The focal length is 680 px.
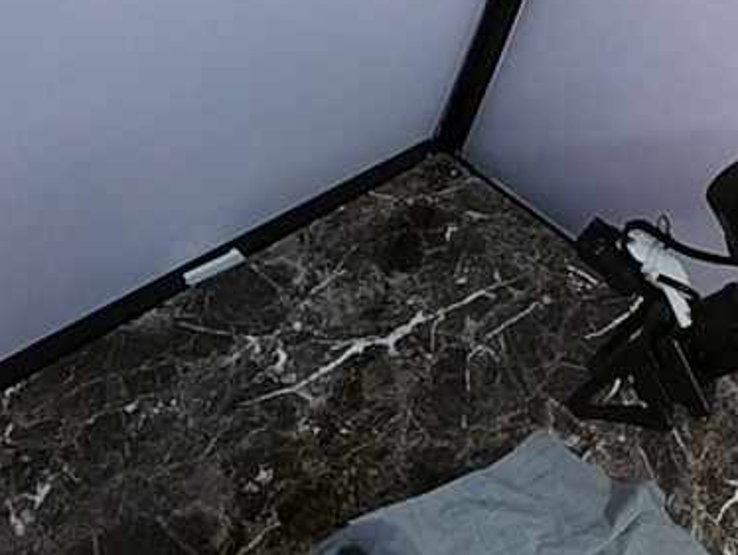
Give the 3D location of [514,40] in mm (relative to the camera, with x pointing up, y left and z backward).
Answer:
(282, -176, -767)

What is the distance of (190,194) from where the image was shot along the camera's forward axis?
1.803ft

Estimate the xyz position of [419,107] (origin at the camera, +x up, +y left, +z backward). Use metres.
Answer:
(0.199, -0.060, -0.778)

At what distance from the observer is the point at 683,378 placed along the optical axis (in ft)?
1.333

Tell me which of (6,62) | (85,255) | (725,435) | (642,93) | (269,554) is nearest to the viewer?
(6,62)

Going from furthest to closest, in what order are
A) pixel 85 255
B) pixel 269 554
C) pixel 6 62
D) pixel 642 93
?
pixel 642 93 → pixel 85 255 → pixel 269 554 → pixel 6 62

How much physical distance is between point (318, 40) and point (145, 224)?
213 millimetres

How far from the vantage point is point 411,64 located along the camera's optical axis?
0.694 meters

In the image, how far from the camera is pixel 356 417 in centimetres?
52.5

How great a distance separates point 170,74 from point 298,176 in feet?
0.773

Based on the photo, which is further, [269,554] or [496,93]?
[496,93]

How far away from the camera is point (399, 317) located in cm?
61.0

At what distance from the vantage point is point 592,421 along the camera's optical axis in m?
0.577

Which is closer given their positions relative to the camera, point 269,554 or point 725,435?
point 269,554

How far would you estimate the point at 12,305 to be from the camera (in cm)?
45.4

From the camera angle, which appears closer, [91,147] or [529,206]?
[91,147]

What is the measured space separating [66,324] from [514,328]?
0.401 meters

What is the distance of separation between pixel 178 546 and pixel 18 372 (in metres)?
0.182

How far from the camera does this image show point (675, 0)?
24.29 inches

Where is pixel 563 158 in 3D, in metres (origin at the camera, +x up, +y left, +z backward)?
(0.142, -0.238, -0.795)

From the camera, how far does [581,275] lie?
0.716 m

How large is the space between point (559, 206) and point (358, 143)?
28.0 cm

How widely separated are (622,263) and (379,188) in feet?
1.159
